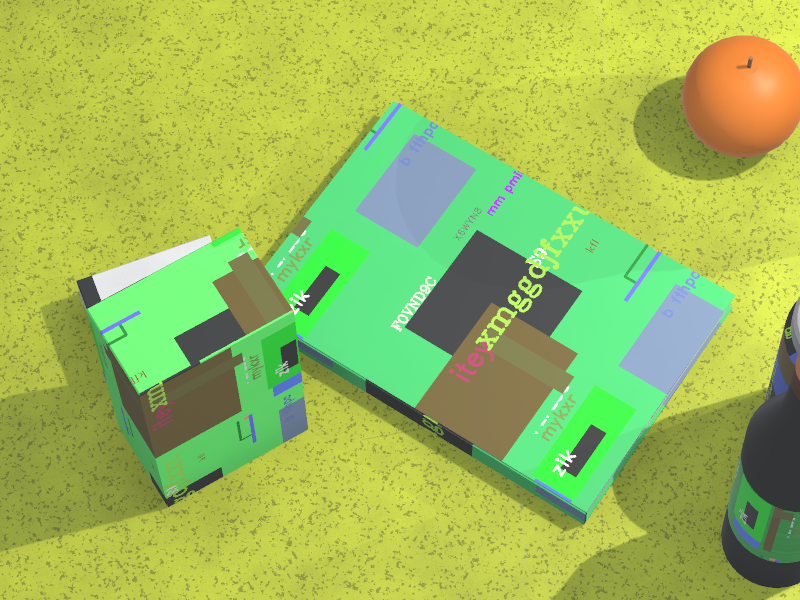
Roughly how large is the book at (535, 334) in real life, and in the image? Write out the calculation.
Actual size ≈ 24.6 cm
Endpoints: (316, 200), (661, 411)
Size in pixels = √((661 − 316)² + (411 − 200)²) = 404 px
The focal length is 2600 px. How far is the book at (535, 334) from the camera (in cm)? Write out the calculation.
Distance = focal length × actual size ÷ size in pixels = 2600 × 24.6 ÷ 404 = 158.3 cm
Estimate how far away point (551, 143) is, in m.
1.609
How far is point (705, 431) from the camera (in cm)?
152.1
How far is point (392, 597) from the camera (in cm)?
147.9
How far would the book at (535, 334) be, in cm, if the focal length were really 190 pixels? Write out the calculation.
Distance = focal length × actual size ÷ size in pixels = 190 × 24.6 ÷ 404 = 11.6 cm
